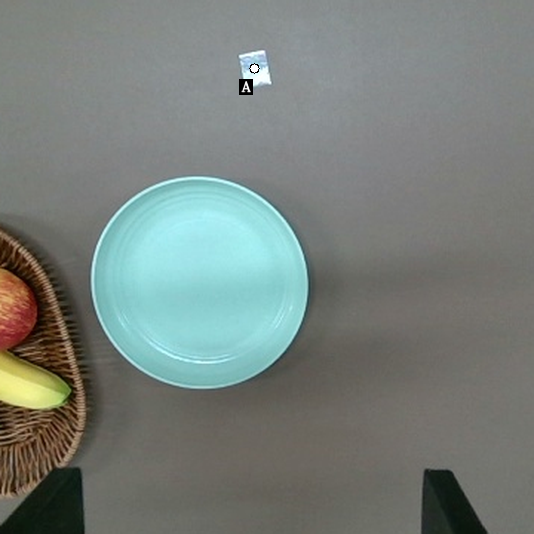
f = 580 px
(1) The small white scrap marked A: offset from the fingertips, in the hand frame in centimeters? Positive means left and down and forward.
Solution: [+2.3, -20.5, +36.7]
